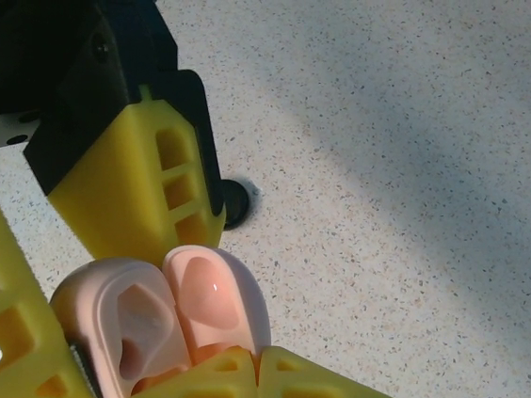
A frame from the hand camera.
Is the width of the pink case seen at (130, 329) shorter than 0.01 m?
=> No
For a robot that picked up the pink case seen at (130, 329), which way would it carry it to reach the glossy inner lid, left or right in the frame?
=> right
